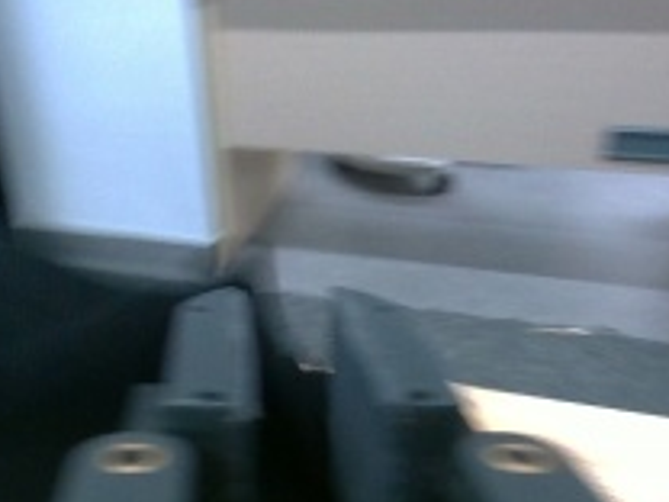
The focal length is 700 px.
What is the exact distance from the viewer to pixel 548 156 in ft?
4.702

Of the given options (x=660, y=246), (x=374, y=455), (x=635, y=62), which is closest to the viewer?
(x=374, y=455)

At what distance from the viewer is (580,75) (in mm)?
1343

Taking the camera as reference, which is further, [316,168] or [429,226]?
[316,168]

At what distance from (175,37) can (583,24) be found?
0.754 m

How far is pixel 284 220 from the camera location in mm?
1912

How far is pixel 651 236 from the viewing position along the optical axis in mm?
1820

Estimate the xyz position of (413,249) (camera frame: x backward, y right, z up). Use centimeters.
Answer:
(-177.5, 18.6, 0.1)

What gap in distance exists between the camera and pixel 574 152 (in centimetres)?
141.7

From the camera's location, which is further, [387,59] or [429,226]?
[429,226]

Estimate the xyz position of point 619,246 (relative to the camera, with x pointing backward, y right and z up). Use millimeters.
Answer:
(-1780, 663, 6)

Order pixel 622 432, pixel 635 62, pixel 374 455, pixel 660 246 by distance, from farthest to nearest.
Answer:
pixel 660 246 → pixel 635 62 → pixel 622 432 → pixel 374 455

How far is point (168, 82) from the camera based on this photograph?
1474 mm

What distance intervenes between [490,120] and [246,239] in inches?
26.62

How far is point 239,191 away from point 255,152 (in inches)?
5.07

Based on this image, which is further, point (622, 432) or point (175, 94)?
point (175, 94)

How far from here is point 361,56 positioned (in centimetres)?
140.7

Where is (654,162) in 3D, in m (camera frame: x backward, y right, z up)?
(-1.395, 0.576, 0.158)

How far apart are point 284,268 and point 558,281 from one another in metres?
0.617

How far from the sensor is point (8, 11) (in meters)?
1.444

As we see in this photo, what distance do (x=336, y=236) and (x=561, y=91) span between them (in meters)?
0.666

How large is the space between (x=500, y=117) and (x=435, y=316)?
421 millimetres

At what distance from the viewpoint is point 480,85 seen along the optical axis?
138.9 centimetres
